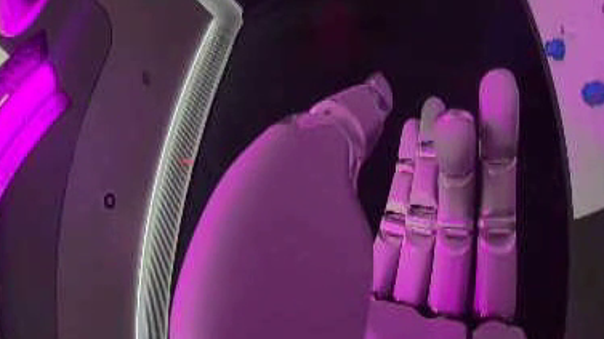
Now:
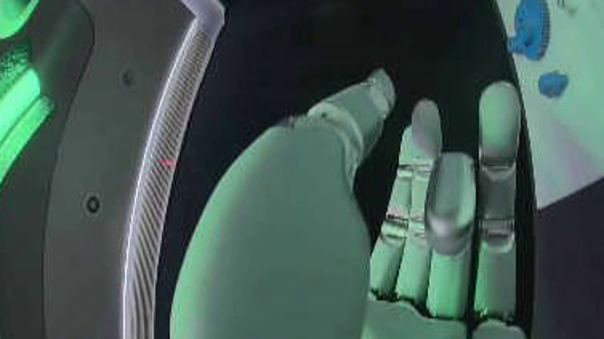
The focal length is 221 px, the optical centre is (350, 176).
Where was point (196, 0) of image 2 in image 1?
[213, 1]
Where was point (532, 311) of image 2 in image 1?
[564, 321]
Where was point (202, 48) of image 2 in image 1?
[220, 49]
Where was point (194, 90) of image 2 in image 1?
[212, 91]
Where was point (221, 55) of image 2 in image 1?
[239, 56]
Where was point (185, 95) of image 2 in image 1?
[202, 95]
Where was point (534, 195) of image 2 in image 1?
[570, 204]
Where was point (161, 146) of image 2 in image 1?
[178, 145]
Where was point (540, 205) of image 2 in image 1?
[577, 214]
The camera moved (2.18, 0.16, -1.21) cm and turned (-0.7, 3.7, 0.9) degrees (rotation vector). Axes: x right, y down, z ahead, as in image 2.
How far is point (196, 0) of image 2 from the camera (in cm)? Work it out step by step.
Match in image 1: (213, 1)
Lens distortion: too large to triangulate
Depth by eye ~ 92.3 cm
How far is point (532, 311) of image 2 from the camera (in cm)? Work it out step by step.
Match in image 1: (564, 321)
Lens distortion: too large to triangulate
Depth by eye ~ 17.1 cm
